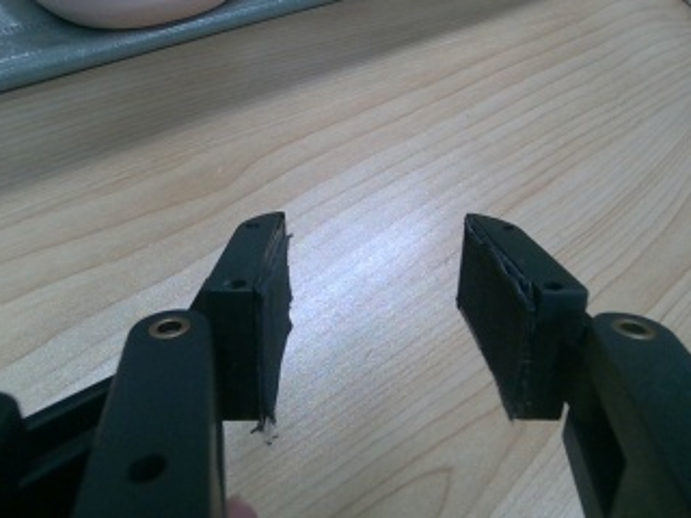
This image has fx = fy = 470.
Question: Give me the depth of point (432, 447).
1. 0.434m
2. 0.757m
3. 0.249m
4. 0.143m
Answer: 4. 0.143m

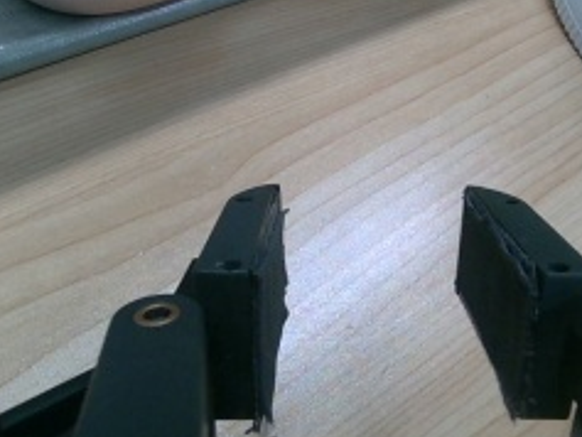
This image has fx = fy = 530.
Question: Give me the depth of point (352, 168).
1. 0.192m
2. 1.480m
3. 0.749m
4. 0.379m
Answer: 1. 0.192m

